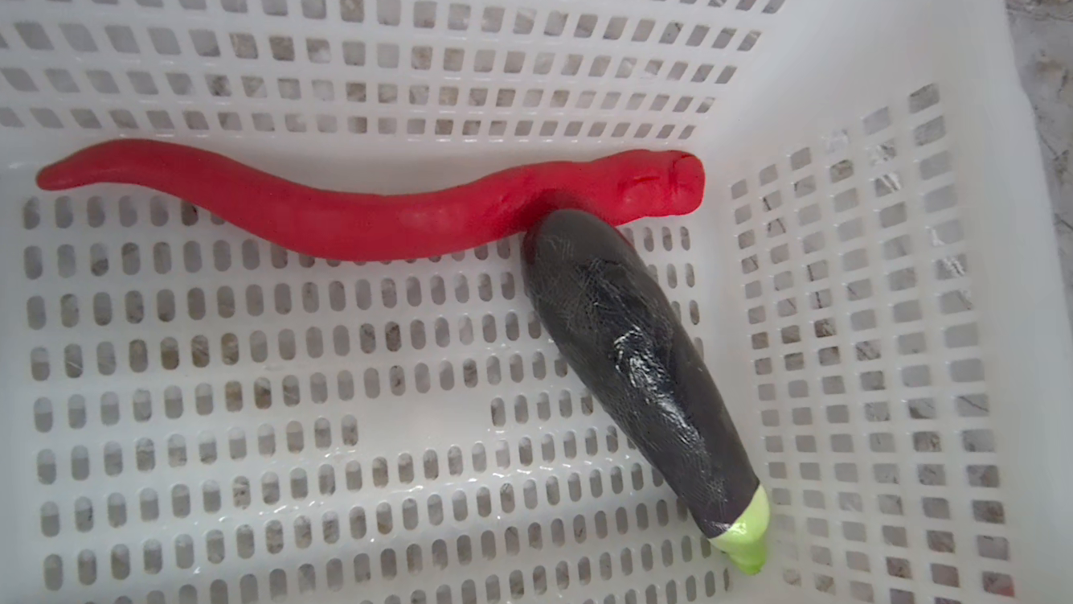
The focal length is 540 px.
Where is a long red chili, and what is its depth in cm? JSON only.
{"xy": [366, 215], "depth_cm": 19.1}
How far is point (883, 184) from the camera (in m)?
0.190
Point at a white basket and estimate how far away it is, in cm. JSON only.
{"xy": [1052, 340], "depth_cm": 15.8}
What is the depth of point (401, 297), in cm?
21.0
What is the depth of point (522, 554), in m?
0.218
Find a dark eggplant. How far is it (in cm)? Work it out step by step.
Pixel: (634, 366)
Endpoints: (541, 218), (761, 540)
Size in pixels = √((761 − 541)² + (540 − 218)²) = 390 px
Actual size ≈ 14.7 cm
Depth = focal length × actual size / size in pixels = 540 × 14.7 / 390 = 20.4 cm
